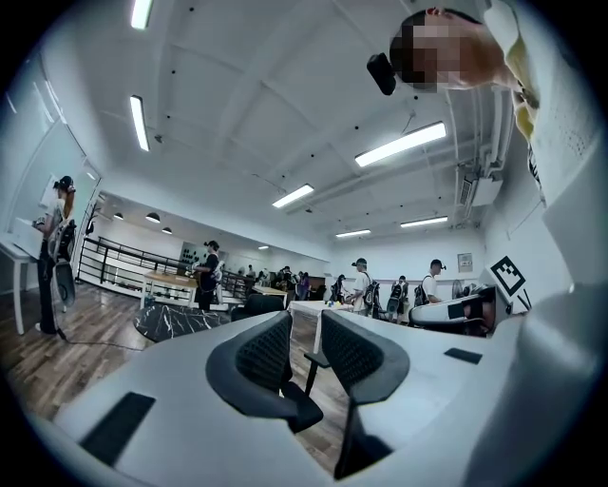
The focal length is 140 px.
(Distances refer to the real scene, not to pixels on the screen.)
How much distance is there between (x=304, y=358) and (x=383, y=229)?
5565 mm

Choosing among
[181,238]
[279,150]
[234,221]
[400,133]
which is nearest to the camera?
[400,133]

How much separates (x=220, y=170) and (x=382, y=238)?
22.522 ft

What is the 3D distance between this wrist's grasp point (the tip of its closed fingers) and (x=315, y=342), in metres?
3.010

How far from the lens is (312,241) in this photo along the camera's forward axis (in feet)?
22.054

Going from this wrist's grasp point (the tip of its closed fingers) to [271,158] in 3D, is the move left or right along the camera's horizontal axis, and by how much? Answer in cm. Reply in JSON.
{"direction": "left", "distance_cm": 93.3}

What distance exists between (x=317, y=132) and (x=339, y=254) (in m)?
5.899

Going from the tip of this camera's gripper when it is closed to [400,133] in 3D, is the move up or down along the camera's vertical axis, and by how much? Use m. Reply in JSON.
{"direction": "up", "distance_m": 2.209}

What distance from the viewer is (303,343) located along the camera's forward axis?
9.268 ft

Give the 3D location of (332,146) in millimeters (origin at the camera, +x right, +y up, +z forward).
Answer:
(621, 2117, 2906)

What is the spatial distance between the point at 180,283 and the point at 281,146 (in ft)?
13.131

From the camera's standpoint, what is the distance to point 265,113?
7.657 ft

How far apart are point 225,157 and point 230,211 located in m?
1.672

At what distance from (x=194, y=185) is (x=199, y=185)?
5.65 inches

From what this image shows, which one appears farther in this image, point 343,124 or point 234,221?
point 234,221

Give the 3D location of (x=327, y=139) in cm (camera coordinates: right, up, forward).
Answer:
(47.4, 219.4, 277.0)

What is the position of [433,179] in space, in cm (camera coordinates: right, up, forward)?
(340.2, 157.5, 287.5)

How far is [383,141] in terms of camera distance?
250.2cm

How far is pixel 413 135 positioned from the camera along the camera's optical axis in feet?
4.559

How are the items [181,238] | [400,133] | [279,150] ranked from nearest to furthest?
[400,133]
[279,150]
[181,238]

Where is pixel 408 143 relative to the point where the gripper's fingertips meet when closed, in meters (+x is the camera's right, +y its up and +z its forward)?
(1.428, 1.394, 1.416)

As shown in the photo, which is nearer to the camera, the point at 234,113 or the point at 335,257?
the point at 234,113

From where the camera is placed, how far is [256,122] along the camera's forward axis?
2.522 metres

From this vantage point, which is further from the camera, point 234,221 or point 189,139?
point 234,221

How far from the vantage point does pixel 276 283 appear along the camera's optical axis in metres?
6.154

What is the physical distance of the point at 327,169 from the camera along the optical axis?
3620 millimetres

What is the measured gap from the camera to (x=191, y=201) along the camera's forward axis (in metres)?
3.462
